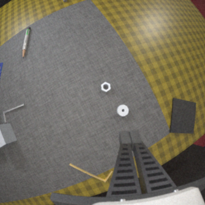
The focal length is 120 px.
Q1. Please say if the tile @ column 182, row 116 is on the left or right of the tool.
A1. right

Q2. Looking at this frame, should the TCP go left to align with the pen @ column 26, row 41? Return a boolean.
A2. true

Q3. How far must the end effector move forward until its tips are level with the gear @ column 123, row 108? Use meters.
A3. 0.09m

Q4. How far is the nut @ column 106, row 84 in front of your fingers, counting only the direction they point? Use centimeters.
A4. 12cm

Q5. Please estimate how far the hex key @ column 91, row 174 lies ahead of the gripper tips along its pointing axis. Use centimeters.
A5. 3cm

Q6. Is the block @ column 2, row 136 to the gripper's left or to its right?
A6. left

